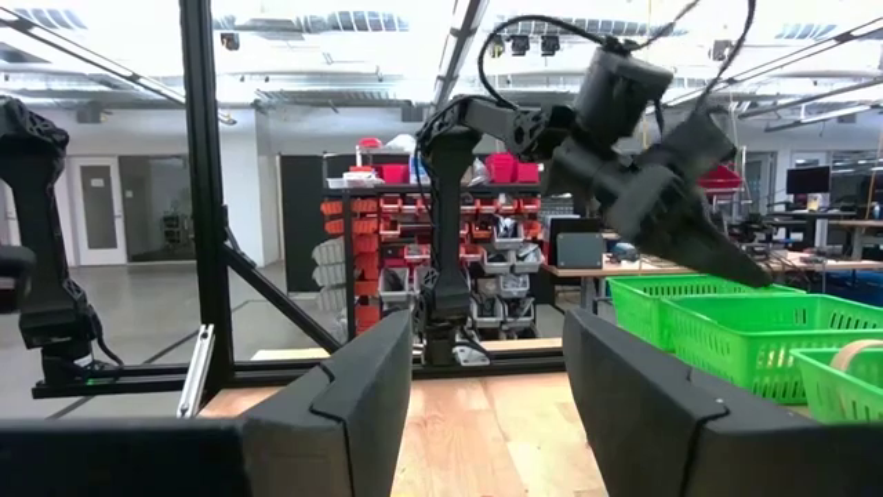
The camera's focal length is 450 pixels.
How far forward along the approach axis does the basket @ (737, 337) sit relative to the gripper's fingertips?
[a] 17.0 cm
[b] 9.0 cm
[a]

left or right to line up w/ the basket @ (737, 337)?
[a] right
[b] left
[a]

